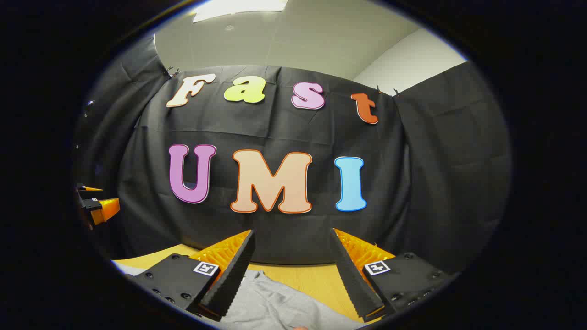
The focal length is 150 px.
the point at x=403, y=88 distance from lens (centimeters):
125
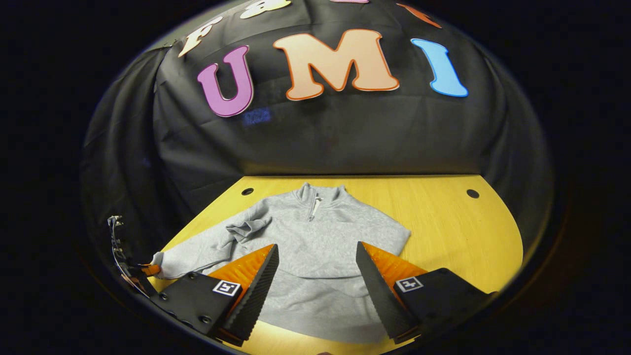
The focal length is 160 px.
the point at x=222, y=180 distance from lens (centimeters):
76
